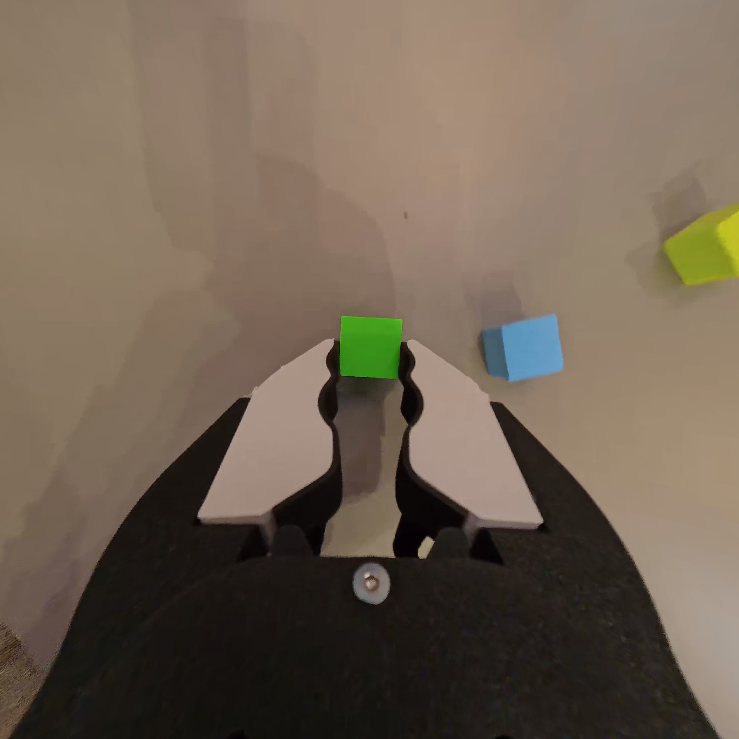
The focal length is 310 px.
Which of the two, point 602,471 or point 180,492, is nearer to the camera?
point 180,492

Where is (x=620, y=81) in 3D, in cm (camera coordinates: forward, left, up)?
(15.2, -12.3, 14.1)

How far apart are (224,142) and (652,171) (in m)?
0.21

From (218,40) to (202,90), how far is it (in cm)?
2.3

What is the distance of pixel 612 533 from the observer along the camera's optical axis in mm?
60

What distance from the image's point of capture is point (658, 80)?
15.2cm

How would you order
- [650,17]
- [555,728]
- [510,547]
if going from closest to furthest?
[555,728], [510,547], [650,17]

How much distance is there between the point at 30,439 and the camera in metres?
0.17

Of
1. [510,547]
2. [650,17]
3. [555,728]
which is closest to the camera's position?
[555,728]

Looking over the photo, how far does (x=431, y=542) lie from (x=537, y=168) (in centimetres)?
20.5

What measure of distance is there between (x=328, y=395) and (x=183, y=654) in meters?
0.07

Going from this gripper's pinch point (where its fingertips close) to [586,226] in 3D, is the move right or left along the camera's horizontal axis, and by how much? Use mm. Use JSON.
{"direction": "right", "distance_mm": 111}

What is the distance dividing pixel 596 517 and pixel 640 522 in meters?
0.16

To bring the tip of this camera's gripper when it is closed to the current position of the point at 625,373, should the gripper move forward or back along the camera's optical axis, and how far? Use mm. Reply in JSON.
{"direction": "forward", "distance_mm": 23}

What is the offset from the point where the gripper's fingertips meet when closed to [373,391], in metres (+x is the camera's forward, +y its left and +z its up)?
(0.024, -0.002, -0.022)

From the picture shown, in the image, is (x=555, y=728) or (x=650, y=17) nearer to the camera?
(x=555, y=728)

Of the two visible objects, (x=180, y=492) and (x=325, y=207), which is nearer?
(x=180, y=492)

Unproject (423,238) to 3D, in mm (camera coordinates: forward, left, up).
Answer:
(159, -28, 67)

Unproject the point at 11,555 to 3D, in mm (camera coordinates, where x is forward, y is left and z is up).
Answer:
(172, 199, -103)

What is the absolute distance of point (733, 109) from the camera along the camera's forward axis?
15.3 cm

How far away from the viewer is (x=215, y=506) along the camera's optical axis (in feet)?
0.21

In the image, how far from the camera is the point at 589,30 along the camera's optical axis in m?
0.15

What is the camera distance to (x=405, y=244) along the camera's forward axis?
0.523 ft

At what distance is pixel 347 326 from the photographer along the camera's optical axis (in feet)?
0.42

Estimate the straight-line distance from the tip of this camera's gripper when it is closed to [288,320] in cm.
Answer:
5.0

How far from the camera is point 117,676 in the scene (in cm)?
4.0

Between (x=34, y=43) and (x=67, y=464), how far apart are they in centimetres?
20.8
